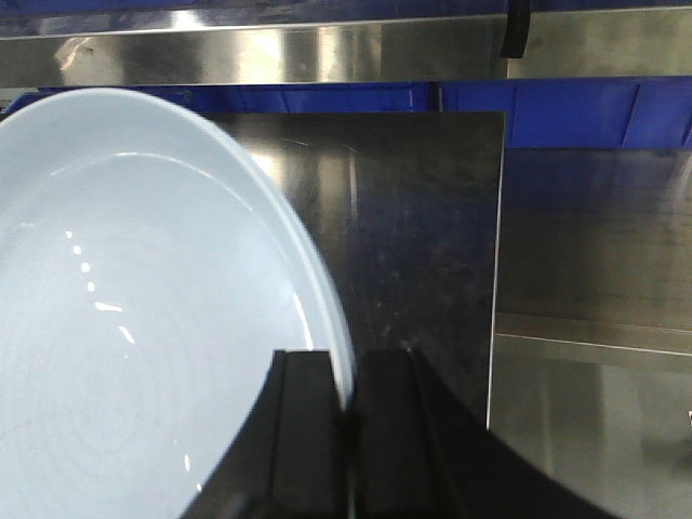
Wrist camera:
**Question:** Camera-to-shelf rail located at (325, 49) range? Reply in plain English.
**Answer:** The camera is separated from the shelf rail located at (325, 49) by 19.0 in.

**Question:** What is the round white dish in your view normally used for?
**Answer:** It is normally used for holding or serving food.

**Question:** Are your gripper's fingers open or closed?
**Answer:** Closed on the dish's rim

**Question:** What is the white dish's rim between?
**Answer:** Your dark gripper fingers

